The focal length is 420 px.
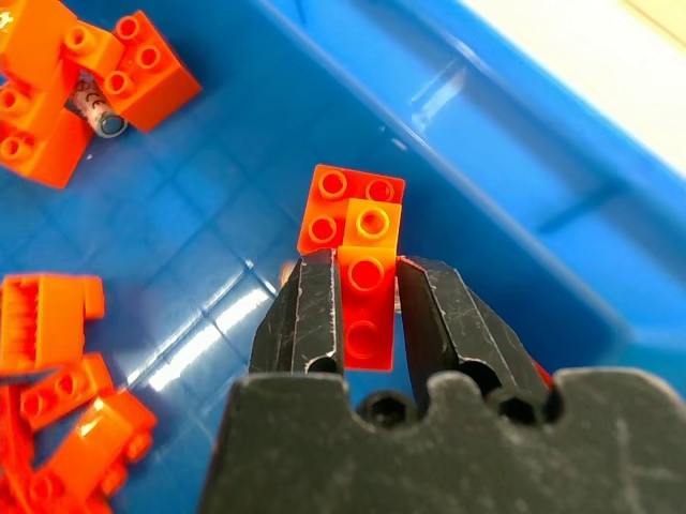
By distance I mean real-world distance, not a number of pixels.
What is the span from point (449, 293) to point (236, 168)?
0.120 metres

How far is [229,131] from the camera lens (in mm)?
176

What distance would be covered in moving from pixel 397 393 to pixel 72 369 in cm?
14.6

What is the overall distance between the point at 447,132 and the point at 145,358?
0.145 m

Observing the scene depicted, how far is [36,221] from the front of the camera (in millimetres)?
185

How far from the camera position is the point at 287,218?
166 millimetres

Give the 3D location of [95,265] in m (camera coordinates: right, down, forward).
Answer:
(-0.102, 0.004, 0.177)

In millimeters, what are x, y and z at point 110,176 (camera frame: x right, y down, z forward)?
(-99, -35, 183)

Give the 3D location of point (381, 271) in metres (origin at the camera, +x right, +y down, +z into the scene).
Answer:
(0.011, 0.004, 0.108)

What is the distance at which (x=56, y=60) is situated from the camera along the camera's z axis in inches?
6.14

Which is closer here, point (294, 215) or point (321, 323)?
point (321, 323)

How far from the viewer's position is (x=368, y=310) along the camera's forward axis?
108mm

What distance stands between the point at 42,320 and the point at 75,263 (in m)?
0.039

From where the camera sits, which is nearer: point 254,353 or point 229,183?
point 254,353

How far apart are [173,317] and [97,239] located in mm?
50

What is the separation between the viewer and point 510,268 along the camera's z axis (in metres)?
0.139

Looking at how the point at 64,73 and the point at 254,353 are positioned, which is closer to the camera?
the point at 254,353

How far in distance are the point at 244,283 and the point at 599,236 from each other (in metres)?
0.127

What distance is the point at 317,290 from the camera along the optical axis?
3.21 inches

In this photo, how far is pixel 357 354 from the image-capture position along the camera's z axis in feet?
0.349

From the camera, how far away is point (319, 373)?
6.5 cm
